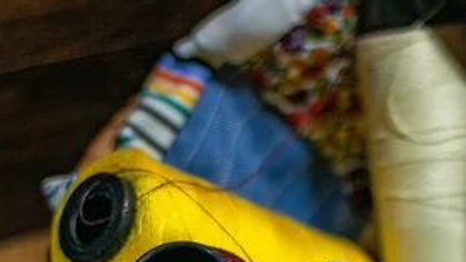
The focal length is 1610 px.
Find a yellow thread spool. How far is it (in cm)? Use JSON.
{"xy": [200, 224], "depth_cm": 49.9}
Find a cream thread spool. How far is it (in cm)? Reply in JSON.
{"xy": [436, 186], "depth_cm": 53.5}
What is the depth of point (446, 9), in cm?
54.7
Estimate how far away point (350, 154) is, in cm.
58.6
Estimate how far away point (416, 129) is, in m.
0.533
